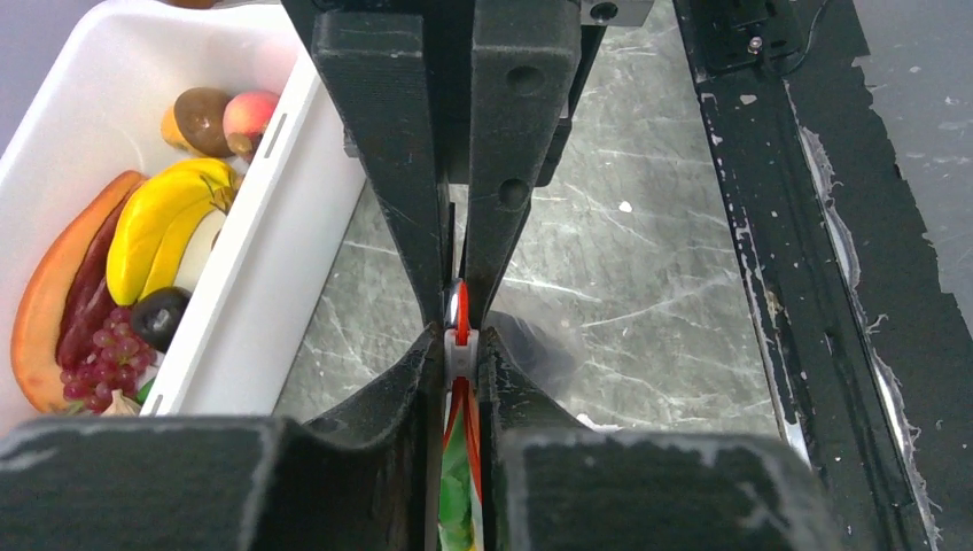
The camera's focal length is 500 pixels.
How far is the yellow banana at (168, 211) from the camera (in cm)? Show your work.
Actual span ≈ 15.8 cm
Endpoints: (106, 281), (215, 159)
Span in pixels = √((215 - 106)² + (281 - 159)²) = 164 px
Depth = focal length · actual span / span in pixels = 500 · 15.8 / 164 = 48.2 cm
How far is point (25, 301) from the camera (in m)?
0.47
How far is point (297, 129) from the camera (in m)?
0.35
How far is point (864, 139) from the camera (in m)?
0.36
